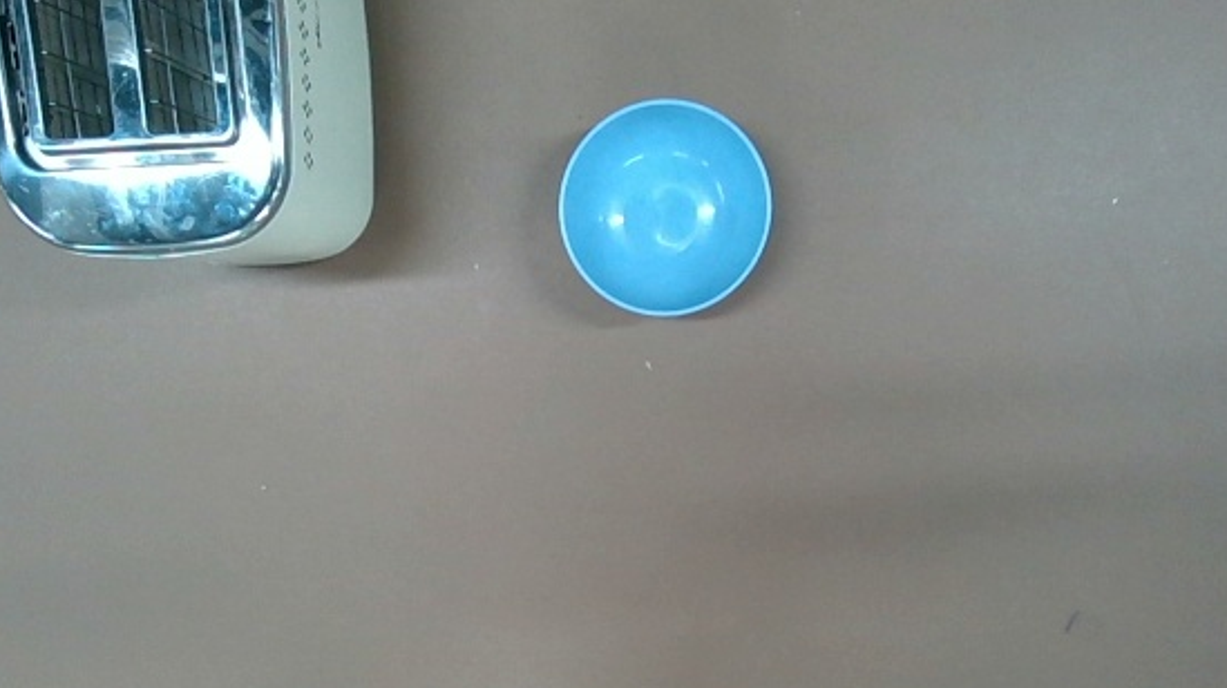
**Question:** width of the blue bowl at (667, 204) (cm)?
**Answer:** ~13.9 cm.

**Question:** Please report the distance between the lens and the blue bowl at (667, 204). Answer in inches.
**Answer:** ~23.1 in.

